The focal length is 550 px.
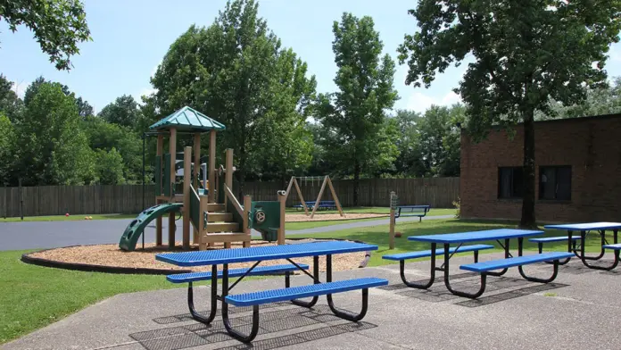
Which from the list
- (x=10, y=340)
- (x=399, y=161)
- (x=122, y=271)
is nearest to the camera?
(x=10, y=340)

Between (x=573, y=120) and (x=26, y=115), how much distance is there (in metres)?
37.9

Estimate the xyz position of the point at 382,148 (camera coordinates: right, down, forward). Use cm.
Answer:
(599, -220, 4581)

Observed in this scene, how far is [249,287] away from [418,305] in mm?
2638

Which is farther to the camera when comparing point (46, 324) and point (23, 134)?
point (23, 134)

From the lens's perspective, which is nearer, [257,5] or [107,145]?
[257,5]

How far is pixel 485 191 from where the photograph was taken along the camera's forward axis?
83.8ft

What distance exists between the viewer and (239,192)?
3881cm

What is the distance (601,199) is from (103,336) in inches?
815

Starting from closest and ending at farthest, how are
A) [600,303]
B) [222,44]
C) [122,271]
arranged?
[600,303] → [122,271] → [222,44]

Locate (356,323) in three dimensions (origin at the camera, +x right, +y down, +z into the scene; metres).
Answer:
(0.52, 1.69, 6.24)

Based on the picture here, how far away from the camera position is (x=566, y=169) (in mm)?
22719

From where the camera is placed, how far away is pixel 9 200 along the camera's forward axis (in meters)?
35.6

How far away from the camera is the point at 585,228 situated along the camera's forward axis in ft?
33.9

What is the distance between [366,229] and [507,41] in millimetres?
8474

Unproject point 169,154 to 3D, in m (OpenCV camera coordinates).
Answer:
(-3.55, -0.51, 13.86)

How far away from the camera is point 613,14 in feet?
66.1

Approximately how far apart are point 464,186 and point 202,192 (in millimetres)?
15728

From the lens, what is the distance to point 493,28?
20.6 meters

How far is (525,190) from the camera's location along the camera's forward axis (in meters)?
21.0

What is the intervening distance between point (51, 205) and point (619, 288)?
35.8 metres

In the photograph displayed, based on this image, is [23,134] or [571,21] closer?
[571,21]

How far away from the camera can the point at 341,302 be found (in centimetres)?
736
